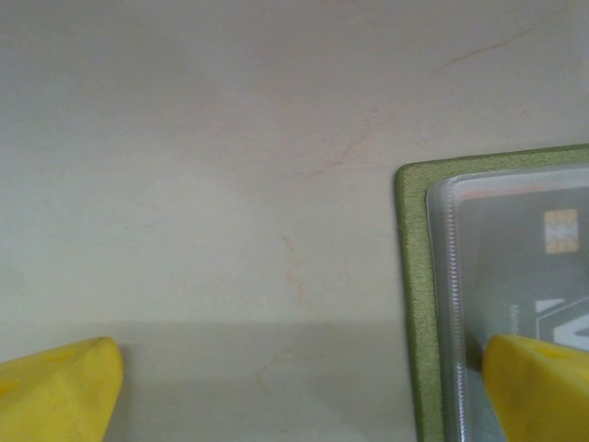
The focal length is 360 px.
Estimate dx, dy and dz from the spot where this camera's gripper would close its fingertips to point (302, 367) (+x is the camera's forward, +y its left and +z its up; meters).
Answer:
(0.009, -0.001, -0.007)

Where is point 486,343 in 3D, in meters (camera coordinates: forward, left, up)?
(0.103, -0.055, -0.036)

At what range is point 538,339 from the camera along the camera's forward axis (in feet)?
0.34

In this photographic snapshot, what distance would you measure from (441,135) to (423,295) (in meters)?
0.04

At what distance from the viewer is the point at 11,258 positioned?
0.10 metres

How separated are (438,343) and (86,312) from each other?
0.10 metres

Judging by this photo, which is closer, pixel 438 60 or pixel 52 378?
pixel 52 378

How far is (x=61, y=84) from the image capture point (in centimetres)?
9.7

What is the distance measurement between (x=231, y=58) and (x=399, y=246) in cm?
6.9

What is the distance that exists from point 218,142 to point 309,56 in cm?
3.4

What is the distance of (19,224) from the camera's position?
0.323 feet

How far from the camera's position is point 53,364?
0.08m

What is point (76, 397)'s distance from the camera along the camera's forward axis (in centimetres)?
7.8

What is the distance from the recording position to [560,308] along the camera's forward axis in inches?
4.07

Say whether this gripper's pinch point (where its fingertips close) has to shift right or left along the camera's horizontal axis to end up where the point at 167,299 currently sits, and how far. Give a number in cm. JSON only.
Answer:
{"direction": "left", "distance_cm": 3.7}

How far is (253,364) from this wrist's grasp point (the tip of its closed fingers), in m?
0.02

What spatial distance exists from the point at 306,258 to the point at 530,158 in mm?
68

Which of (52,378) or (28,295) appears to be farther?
(28,295)

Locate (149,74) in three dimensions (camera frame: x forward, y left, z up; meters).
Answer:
(0.097, 0.039, 0.040)

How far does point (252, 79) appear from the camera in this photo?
98 mm

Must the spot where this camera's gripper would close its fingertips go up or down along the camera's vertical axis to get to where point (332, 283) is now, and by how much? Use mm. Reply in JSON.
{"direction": "up", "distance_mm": 17}

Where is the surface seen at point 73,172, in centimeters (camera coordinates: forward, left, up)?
(9.8, 6.1, 1.3)

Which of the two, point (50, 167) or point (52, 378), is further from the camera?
point (50, 167)

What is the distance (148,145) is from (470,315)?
0.10 metres

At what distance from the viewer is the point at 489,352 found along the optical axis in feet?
0.30
